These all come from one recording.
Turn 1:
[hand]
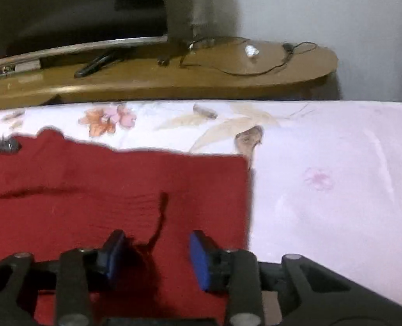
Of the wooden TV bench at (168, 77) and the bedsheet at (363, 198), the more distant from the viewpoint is the wooden TV bench.
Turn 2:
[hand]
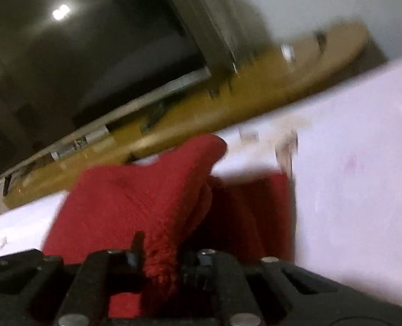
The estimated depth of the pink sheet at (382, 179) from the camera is 20.4 cm.
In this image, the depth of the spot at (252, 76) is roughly 79.4 cm.
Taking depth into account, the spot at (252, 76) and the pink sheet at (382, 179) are 64.4 cm apart.
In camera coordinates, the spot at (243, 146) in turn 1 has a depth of 26.1 cm.
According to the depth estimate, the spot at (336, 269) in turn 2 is 16.6 cm from the camera.
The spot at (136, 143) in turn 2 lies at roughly 77.5 cm from the camera.
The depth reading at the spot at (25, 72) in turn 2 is 83.1 cm.
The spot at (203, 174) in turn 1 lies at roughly 21.7 cm from the camera.
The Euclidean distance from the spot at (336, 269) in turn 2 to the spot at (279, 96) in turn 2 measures 52.2 cm.
